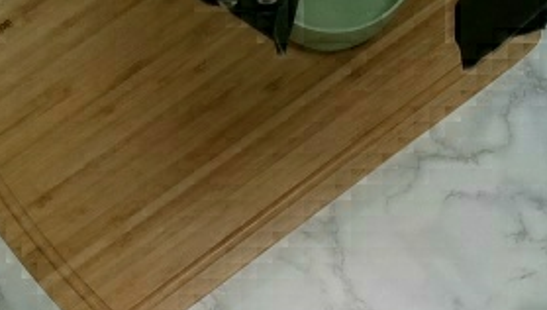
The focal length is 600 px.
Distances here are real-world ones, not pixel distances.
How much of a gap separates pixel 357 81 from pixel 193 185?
146 millimetres

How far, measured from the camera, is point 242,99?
45.6cm

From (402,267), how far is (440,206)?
54mm

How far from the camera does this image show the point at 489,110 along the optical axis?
1.545 ft

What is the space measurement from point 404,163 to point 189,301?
0.191 m

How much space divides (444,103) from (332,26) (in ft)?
0.334

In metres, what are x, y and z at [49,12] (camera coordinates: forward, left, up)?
(0.467, 0.173, 0.110)

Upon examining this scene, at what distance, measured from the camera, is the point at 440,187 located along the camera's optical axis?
1.514 feet

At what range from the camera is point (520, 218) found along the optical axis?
1.506 feet

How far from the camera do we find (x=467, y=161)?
465mm

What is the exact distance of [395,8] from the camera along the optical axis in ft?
1.374

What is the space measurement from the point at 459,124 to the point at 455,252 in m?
0.097

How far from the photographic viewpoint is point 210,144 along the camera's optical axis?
0.451 m

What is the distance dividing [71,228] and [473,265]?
29.8cm

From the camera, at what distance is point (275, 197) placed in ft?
1.460

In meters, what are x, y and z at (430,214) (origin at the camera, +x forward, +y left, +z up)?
(0.458, -0.118, -0.045)

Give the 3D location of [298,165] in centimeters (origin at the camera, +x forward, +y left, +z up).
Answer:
(44.9, -1.9, -0.8)

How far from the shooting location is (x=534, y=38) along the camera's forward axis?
1.558ft
